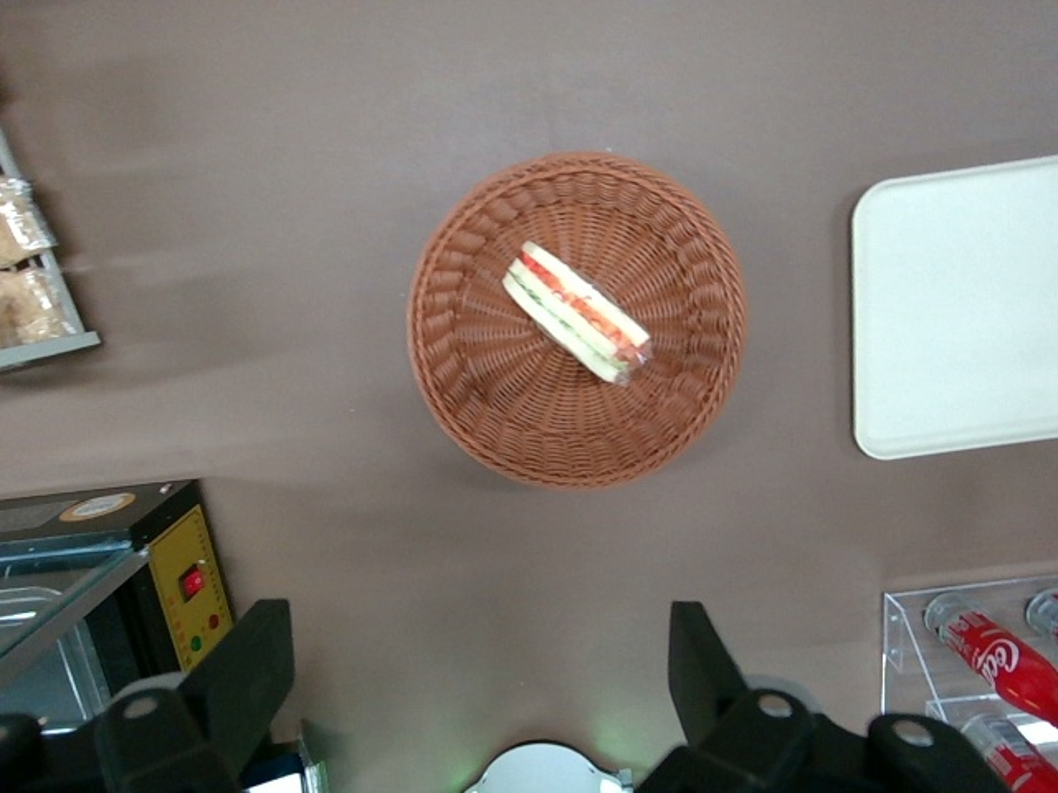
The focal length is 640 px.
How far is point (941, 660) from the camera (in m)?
0.690
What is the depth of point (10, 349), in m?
0.546
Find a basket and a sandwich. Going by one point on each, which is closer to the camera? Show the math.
Basket: pixel (480, 397), depth ≈ 61.2 cm
Sandwich: pixel (574, 313), depth ≈ 51.0 cm
Depths: 51.0 < 61.2
Answer: sandwich
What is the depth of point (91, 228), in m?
0.586
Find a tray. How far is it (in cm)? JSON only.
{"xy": [951, 314], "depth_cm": 60.3}
